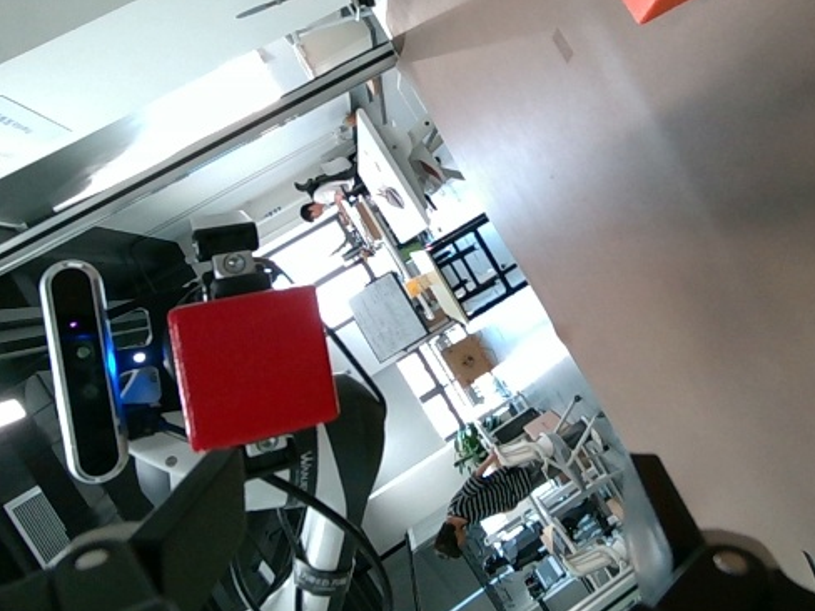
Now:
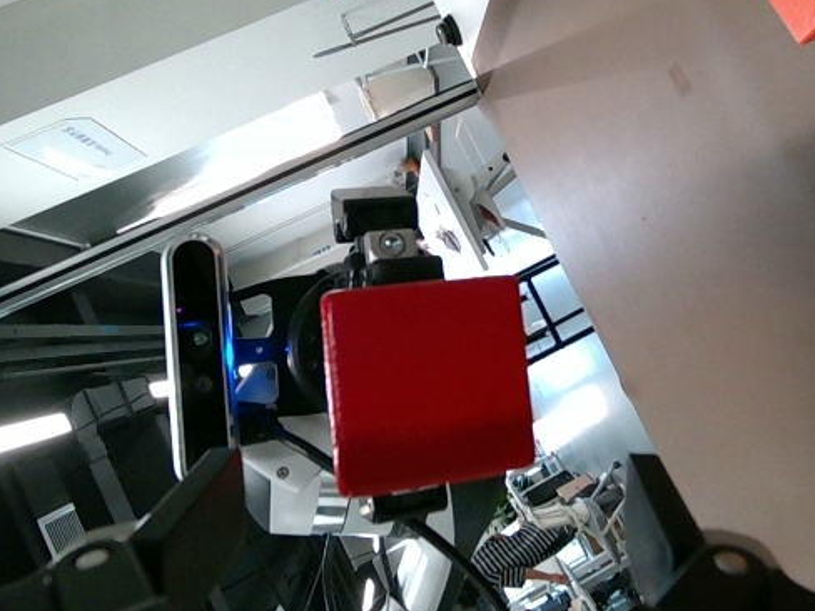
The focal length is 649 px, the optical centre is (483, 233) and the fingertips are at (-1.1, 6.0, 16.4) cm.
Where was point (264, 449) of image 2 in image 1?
[151, 442]
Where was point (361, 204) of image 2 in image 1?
[210, 232]
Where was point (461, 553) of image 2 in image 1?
[342, 512]
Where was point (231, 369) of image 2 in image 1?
[114, 377]
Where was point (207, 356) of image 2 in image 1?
[91, 367]
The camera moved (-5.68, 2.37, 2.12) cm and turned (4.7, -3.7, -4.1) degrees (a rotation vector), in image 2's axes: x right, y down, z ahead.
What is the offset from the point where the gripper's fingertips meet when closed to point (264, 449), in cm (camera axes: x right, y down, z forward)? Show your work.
In image 1: (151, 442)
Lens distortion: small
Without the rotation = (151, 442) rotated by (-4.7, 3.7, 4.1) degrees = (178, 472)
Disparity in x = 178 - 264 = -86 px
Pixels from centre = 178 - 483 = -305 px
Depth = (focal length * move right - pixels from centre * move ahead) / disparity = (649 * (-5.68) - (-305) * 2.12) / (-86) = (-3686.32 - (-646.6)) / (-86) = -3039.72 / (-86) = 35.3 cm
Right of the camera ~ -12.0 cm
Down from the camera ~ 11.9 cm
Offset = (right, down, depth) - fingertips = (-12.0, 11.9, 35.3) - (-1.1, 6.0, 16.4) = (-10.9, 5.9, 18.9) cm
Between the fingers? no
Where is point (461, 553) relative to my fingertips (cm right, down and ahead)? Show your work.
In image 1: (342, 512)
Lens distortion: small
Without the rotation = (342, 512) rotated by (-4.7, 3.7, 4.1) degrees = (359, 564)
Disparity in x = 359 - 461 = -102 px
Pixels from centre = 359 - 483 = -124 px
Depth = (focal length * move right - pixels from centre * move ahead) / disparity = (649 * (-5.68) - (-124) * 2.12) / (-102) = (-3686.32 - (-262.88)) / (-102) = -3423.44 / (-102) = 33.6 cm
Right of the camera = (x - centre x) * depth / focal length = (461 - 483) * 33.6 / 649 = -1.1 cm
Down from the camera = (y - centre y) * depth / focal length = (553 - 233) * 33.6 / 649 = 16.6 cm
Offset = (right, down, depth) - fingertips = (-1.1, 16.6, 33.6) - (-1.1, 6.0, 16.4) = (0.0, 10.6, 17.2) cm
Between the fingers? no
